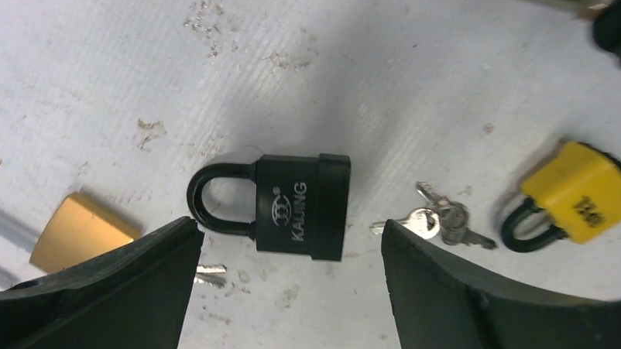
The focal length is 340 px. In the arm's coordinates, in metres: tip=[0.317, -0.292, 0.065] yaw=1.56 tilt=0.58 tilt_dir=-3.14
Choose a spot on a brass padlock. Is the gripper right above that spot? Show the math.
Brass padlock: pixel (578, 188)
Spot straight below the gripper: (290, 205)
Offset right in the image ≈ 0.143 m
Offset up in the image ≈ 0.012 m
Image right, in the arm's axes = (cos(yaw), sin(yaw)) = (cos(1.56), sin(1.56)) = (0.011, 1.000)
Image up, in the arm's axes = (-sin(yaw), cos(yaw)) = (-1.000, 0.011)
Move = offset right × image right + offset up × image up = 0.143 × (0.011, 1.000) + 0.012 × (-1.000, 0.011) = (-0.010, 0.143) m
New position = tip + move = (0.317, -0.292) + (-0.010, 0.143) = (0.307, -0.149) m
Distance to move = √((-0.010)² + 0.143²) = 0.143 m
Lined up (within 0.02 m)? 0.143 ≥ 0.02, so no
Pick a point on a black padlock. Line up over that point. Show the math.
Black padlock: pixel (302, 183)
Spot straight below the gripper: (290, 205)
Offset right in the image ≈ 0.006 m
Offset up in the image ≈ 0.012 m
Image right, in the arm's axes = (cos(yaw), sin(yaw)) = (cos(1.56), sin(1.56)) = (0.011, 1.000)
Image up, in the arm's axes = (-sin(yaw), cos(yaw)) = (-1.000, 0.011)
Move = offset right × image right + offset up × image up = 0.006 × (0.011, 1.000) + 0.012 × (-1.000, 0.011) = (-0.012, 0.006) m
New position = tip + move = (0.317, -0.292) + (-0.012, 0.006) = (0.305, -0.286) m
Distance to move = √((-0.012)² + 0.006²) = 0.013 m
Lined up to begin with (within 0.02 m)? 0.013 < 0.02, so yes
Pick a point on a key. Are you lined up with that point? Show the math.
Key: pixel (420, 221)
Spot straight below the gripper: (290, 205)
Offset right in the image ≈ 0.077 m
Offset up in the image ≈ -0.018 m
Image right, in the arm's axes = (cos(yaw), sin(yaw)) = (cos(1.56), sin(1.56)) = (0.011, 1.000)
Image up, in the arm's axes = (-sin(yaw), cos(yaw)) = (-1.000, 0.011)
Move = offset right × image right + offset up × image up = 0.077 × (0.011, 1.000) + (-0.018) × (-1.000, 0.011) = (0.019, 0.077) m
New position = tip + move = (0.317, -0.292) + (0.019, 0.077) = (0.336, -0.215) m
Distance to move = √(0.019² + 0.077²) = 0.079 m
Lined up (within 0.02 m)? 0.079 ≥ 0.02, so no
